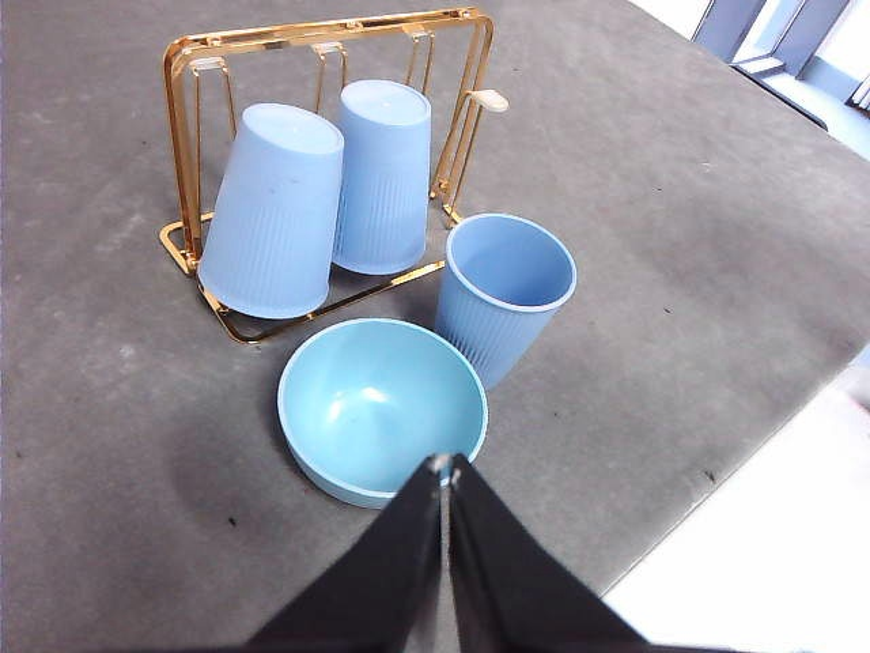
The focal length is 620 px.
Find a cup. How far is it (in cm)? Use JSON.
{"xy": [267, 257], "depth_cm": 36.0}
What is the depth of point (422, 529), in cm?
9.2
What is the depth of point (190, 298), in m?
0.438
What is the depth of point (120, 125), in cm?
53.6
